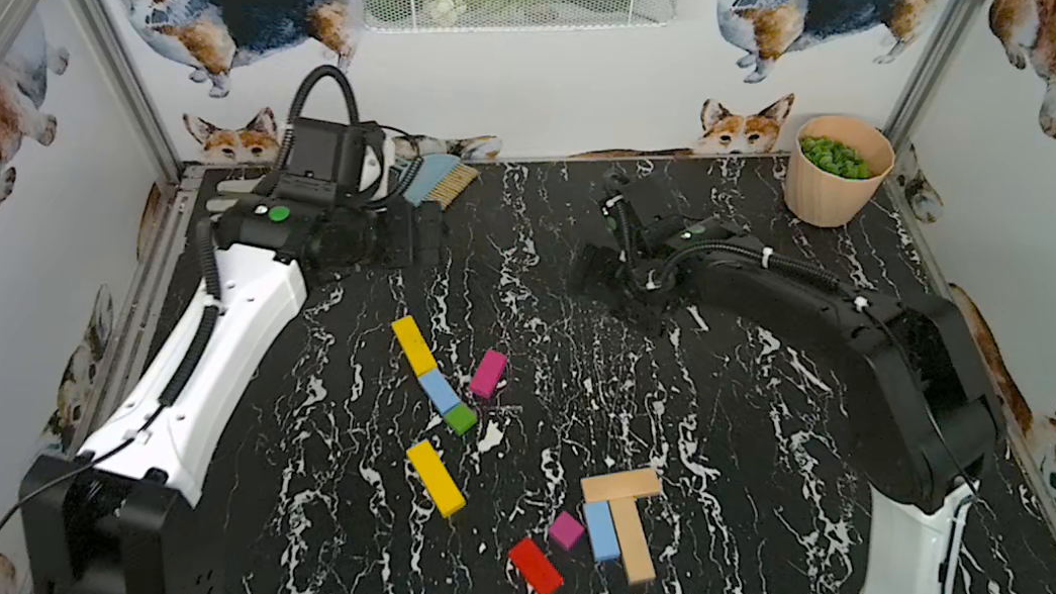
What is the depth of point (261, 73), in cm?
114.1
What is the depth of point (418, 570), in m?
0.838
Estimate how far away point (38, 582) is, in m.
0.446
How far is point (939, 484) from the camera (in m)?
0.526
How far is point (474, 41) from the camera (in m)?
1.123
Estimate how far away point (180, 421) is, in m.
0.460
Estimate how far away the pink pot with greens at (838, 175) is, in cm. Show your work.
Real size ≈ 17.0 cm
Edges: (822, 230), (853, 120)
Apparent size = sqrt((853 - 822)^2 + (230 - 120)^2) = 114 px
Focal length ≈ 750 px
Distance = focal length * real size / apparent size = 750 * 17.0 / 114 = 111.8 cm
